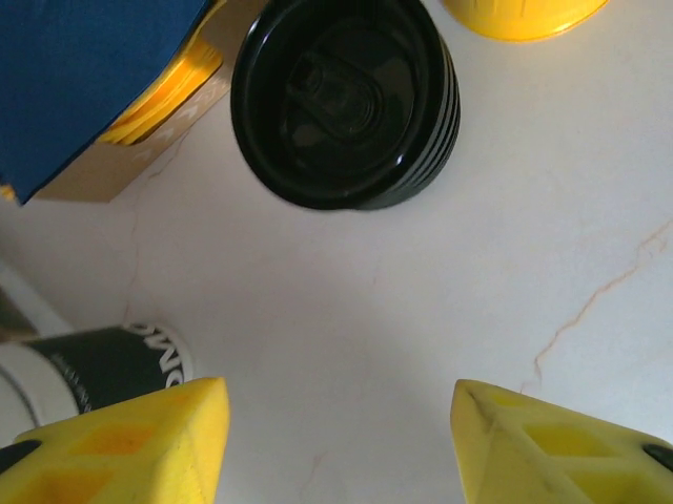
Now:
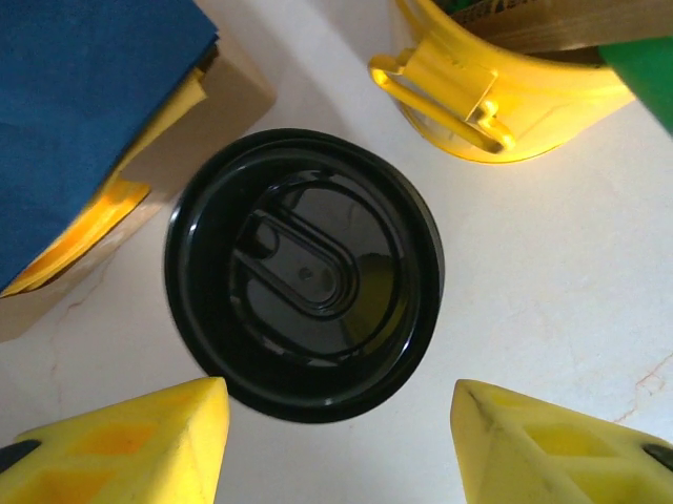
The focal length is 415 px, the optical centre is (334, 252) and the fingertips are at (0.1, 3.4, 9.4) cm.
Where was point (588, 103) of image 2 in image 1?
out of view
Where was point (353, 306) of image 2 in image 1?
[377, 133]
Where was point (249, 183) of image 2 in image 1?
[303, 21]
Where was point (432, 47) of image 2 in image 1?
out of view
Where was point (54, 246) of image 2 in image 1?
[146, 98]
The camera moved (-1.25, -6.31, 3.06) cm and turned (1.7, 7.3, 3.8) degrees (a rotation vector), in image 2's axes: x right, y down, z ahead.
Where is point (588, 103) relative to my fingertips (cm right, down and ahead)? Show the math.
In image 1: out of view, so can't triangulate
Depth by eye: about 8.7 cm
Right of the camera = (x - centre x) * depth / focal length = (588 - 334) * 8.7 / 415 = 5.3 cm
Down from the camera = (y - centre y) * depth / focal length = (103 - 252) * 8.7 / 415 = -3.1 cm
From the fingertips = (right, down, depth) - fingertips = (5.3, -3.1, 8.7) - (0.1, 3.4, 9.4) = (5.2, -6.5, -0.7) cm
Is that point where the fingertips would close? no
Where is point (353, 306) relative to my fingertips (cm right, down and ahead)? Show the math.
In image 1: (377, 133)
Lens distortion: small
Without the rotation = (377, 133) rotated by (-1.7, -7.3, -3.8) degrees = (316, 146)
Parallax in y = 146 - 306 = -160 px
Pixels from centre = 146 - 252 = -106 px
Depth = (focal length * move down - pixels from centre * move ahead) / parallax = (415 * (-6.31) - (-106) * 3.06) / (-160) = (-2618.65 - (-324.36)) / (-160) = -2294.29 / (-160) = 14.3 cm
Right of the camera = (x - centre x) * depth / focal length = (353 - 334) * 14.3 / 415 = 0.7 cm
Down from the camera = (y - centre y) * depth / focal length = (306 - 252) * 14.3 / 415 = 1.9 cm
From the fingertips = (right, down, depth) - fingertips = (0.7, 1.9, 14.3) - (0.1, 3.4, 9.4) = (0.6, -1.5, 4.9) cm
Is that point where the fingertips would close? no
